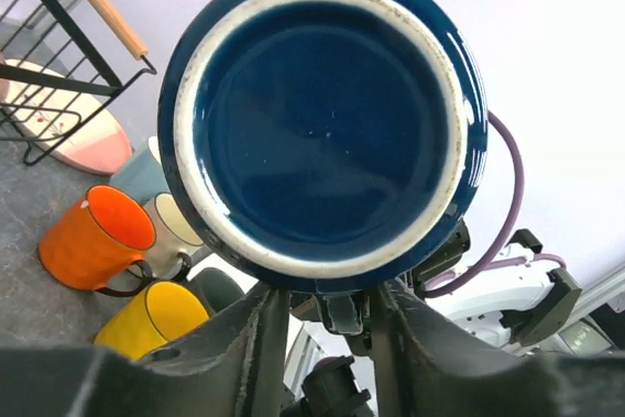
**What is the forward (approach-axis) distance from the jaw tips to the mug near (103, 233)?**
178 millimetres

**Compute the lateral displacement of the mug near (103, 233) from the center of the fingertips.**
225 millimetres to the left

